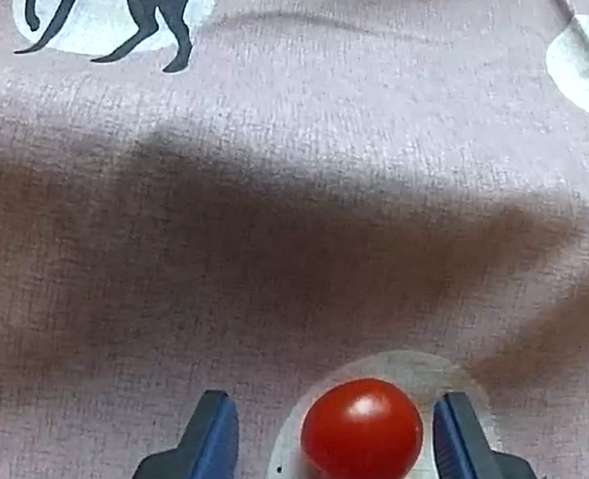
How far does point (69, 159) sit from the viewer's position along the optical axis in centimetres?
11.3

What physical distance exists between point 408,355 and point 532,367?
0.04 meters

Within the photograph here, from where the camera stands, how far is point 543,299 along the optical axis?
145 millimetres

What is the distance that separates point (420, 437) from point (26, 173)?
0.11 meters

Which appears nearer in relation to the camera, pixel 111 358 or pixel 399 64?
pixel 111 358

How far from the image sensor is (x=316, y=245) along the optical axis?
0.13m

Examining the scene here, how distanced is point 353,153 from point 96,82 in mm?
63

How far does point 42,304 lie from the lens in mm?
115

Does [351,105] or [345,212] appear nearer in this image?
[345,212]

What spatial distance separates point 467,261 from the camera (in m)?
0.14

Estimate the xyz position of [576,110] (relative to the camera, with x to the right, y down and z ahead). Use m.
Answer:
(0.105, -0.050, 0.189)

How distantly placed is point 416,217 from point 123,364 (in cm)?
7.8

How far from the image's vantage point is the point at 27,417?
114mm

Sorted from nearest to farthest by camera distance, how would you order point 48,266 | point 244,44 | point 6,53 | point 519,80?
point 48,266
point 6,53
point 244,44
point 519,80

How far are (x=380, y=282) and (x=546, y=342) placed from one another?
5.5 cm

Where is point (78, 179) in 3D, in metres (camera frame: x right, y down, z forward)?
(-0.046, -0.013, 0.114)

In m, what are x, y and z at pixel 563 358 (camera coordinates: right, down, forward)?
(0.080, 0.035, 0.152)

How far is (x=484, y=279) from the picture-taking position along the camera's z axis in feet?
0.47

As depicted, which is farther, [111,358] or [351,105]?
[351,105]

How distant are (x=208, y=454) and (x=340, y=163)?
0.234ft

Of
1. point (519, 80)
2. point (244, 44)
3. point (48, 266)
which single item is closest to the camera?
point (48, 266)

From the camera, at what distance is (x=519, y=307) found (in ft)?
0.48

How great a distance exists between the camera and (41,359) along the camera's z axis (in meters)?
0.12
